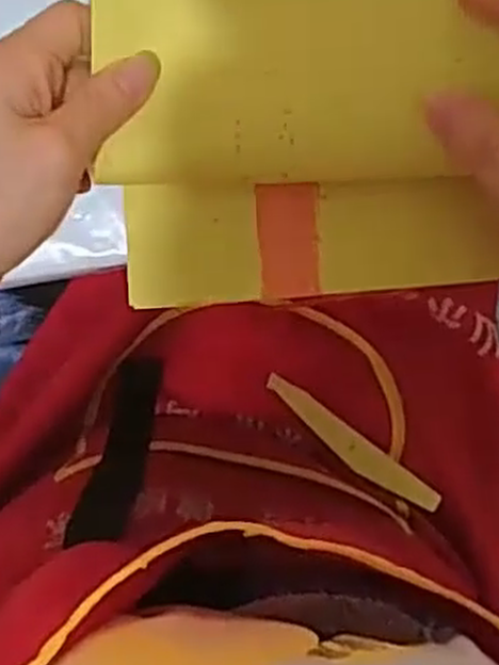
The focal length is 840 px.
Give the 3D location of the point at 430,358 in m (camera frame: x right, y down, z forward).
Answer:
(0.105, 0.013, 0.498)

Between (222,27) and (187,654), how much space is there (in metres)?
0.202

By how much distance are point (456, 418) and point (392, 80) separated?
0.269 metres

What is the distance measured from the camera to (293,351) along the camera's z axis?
514mm

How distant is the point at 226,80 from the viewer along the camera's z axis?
29.5 cm

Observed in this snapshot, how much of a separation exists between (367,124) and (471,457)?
0.282m

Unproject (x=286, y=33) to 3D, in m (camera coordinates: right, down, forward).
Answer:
(0.014, -0.109, 0.292)

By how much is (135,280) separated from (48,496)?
20.0cm

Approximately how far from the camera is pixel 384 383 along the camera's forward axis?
1.655ft

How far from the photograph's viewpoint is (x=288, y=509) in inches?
17.68

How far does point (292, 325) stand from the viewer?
51.6 centimetres

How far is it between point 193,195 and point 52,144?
0.078m

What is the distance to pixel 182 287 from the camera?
329 millimetres

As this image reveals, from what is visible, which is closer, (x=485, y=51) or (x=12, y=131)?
(x=12, y=131)

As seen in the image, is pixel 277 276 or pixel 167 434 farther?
pixel 167 434

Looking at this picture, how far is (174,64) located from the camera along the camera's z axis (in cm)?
29.4

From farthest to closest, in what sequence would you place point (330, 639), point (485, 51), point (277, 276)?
point (277, 276), point (485, 51), point (330, 639)

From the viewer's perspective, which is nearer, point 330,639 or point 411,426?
point 330,639

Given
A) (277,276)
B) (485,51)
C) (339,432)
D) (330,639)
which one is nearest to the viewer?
(330,639)

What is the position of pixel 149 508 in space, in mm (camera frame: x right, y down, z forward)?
(-50, 85, 434)

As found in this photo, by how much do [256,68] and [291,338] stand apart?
0.795 ft

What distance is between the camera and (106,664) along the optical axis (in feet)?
0.710

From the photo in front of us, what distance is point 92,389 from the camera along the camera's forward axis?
0.537m
